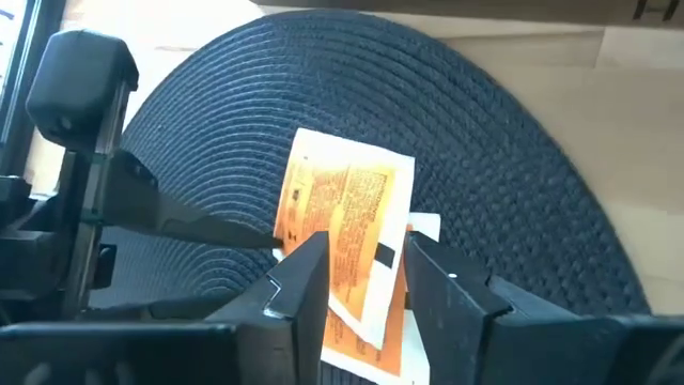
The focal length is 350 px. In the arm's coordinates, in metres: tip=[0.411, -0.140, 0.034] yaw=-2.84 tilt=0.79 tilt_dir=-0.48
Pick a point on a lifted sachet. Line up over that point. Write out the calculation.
Lifted sachet: at (347, 218)
Where the gripper would land: (419, 250)
Gap right in the picture ≈ -0.023 m
Gap up in the picture ≈ 0.012 m
Picture right, in the arm's axes = (cos(yaw), sin(yaw)) = (cos(-2.84), sin(-2.84)) = (-0.955, -0.297)
Picture up, in the arm's axes = (-sin(yaw), cos(yaw)) = (0.297, -0.955)
Move = gap right * picture right + gap up * picture up = -0.023 * (-0.955, -0.297) + 0.012 * (0.297, -0.955) = (0.026, -0.005) m
Goal = tip + move = (0.411, -0.140) + (0.026, -0.005) = (0.437, -0.145) m
Distance to move = sqrt(0.026^2 + (-0.005)^2) = 0.026 m
Lined up to begin with (within 0.02 m)? 0.026 >= 0.02, so no
